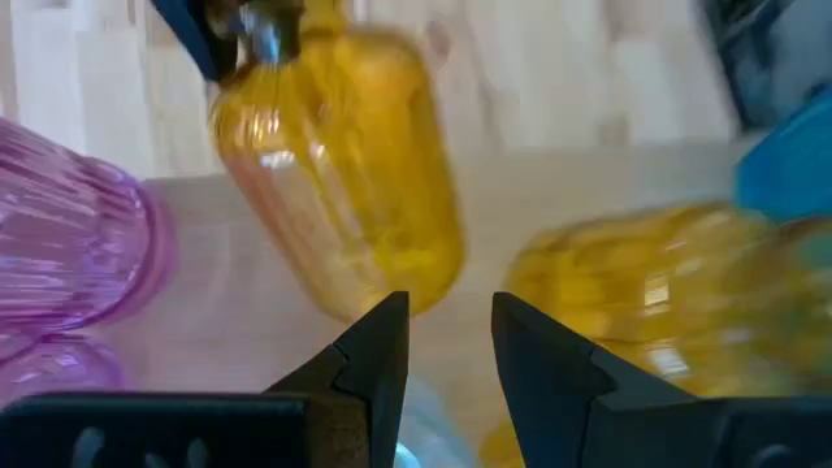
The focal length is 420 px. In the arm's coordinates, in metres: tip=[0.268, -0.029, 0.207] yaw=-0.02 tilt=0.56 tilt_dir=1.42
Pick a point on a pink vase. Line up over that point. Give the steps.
Pink vase: pixel (87, 246)
Where the gripper would land: (428, 316)
Offset right in the picture: about -0.107 m
Offset up in the picture: about 0.020 m
Picture right, in the arm's axes = (cos(yaw), sin(yaw)) = (cos(-0.02), sin(-0.02)) = (1.000, -0.020)
Picture up, in the arm's axes = (-sin(yaw), cos(yaw)) = (0.020, 1.000)
Move = offset right * picture right + offset up * picture up = -0.107 * (1.000, -0.020) + 0.020 * (0.020, 1.000) = (-0.107, 0.022) m
Goal = tip + move = (0.268, -0.029) + (-0.107, 0.022) = (0.161, -0.007) m
Length of the move = sqrt((-0.107)^2 + 0.022^2) = 0.109 m
Already lined up (within 0.02 m)? 0.109 >= 0.02, so no
